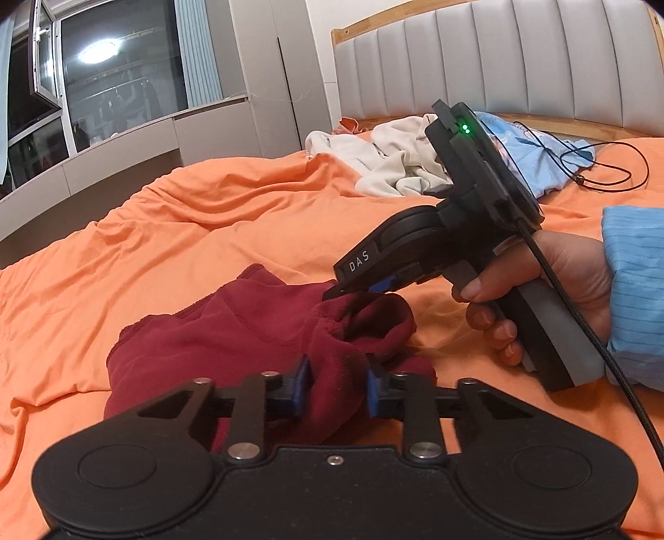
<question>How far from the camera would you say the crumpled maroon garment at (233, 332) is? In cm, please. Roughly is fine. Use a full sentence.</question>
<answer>From where the picture was taken, the crumpled maroon garment at (233, 332) is about 22 centimetres away.</answer>
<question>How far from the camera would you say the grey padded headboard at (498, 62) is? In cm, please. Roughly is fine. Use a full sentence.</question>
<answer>From where the picture was taken, the grey padded headboard at (498, 62) is about 68 centimetres away.</answer>
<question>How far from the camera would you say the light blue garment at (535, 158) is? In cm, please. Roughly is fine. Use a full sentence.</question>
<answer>From where the picture was taken, the light blue garment at (535, 158) is about 47 centimetres away.</answer>
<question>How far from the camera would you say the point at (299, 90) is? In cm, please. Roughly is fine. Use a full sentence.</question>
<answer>From where the picture was taken, the point at (299, 90) is about 165 centimetres away.</answer>
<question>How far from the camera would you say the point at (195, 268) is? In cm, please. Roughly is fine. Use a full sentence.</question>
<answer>From where the picture was taken, the point at (195, 268) is about 49 centimetres away.</answer>
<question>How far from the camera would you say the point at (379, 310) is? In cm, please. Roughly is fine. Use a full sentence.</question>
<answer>From where the picture was taken, the point at (379, 310) is about 22 centimetres away.</answer>
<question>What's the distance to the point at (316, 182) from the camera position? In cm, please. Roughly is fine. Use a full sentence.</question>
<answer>The image puts the point at (316, 182) at a depth of 74 centimetres.</answer>
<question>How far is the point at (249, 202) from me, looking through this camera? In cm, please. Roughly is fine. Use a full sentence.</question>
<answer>Measured from the camera, the point at (249, 202) is 72 centimetres away.</answer>
